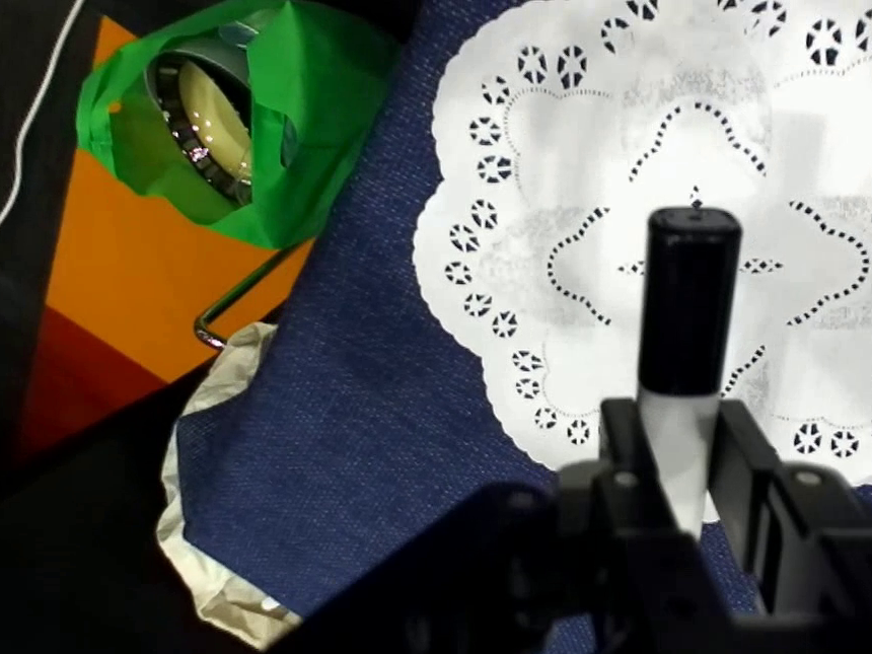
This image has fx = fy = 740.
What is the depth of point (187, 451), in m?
0.50
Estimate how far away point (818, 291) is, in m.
0.30
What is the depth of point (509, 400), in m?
0.35
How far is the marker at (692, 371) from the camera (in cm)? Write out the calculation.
Physical size: about 1.9 cm
Opposite edges: (639, 364), (722, 375)
Size in the image = sqrt((722 - 639)^2 + (375 - 364)^2) = 84 px
Depth = focal length * physical size / size in the image = 740 * 1.9 / 84 = 16.7 cm
